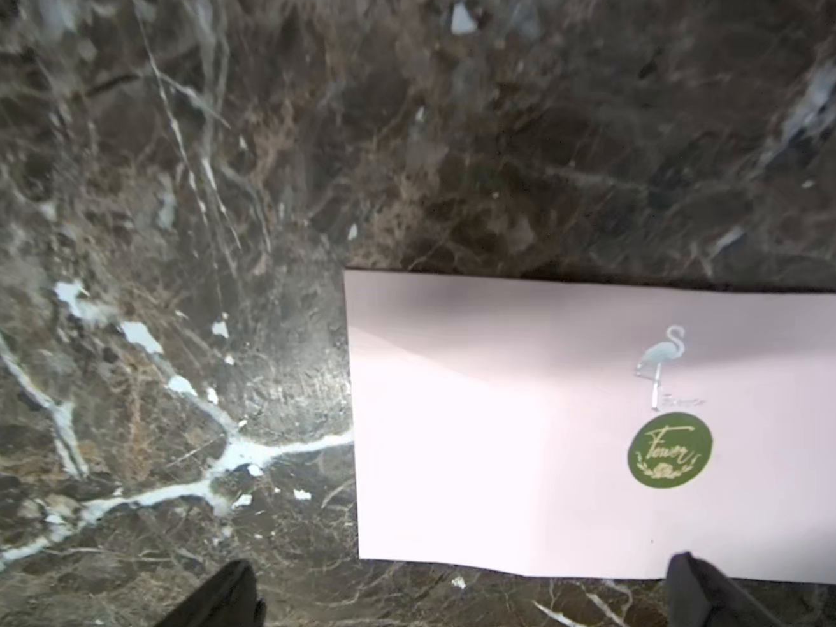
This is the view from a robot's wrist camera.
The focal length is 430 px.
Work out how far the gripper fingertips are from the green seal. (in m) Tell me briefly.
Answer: The green seal is located 0.100 metres from the end effector's fingertips.
